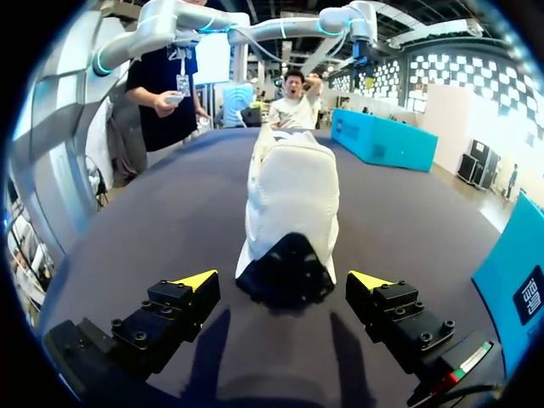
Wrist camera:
Pixel <241, 242> is how far from the camera?
19.8cm
How far away does pixel <224, 119> sit from the point where this was shot?
283.3cm
How far does pixel <344, 257> lie from the point of view of this shot?
18.3cm
From the viewpoint of this shot, is pixel <359, 185> under 56cm away?
yes
What distance separates pixel <176, 263> from the camera?
16.3cm
How far from the camera would you say pixel <354, 175> is?
38.4cm
What's the as-the-crow-flies distance from pixel <359, 185> to pixel <176, 263>?
33.9cm
How far does the camera sit from pixel <241, 228>?
22.0cm
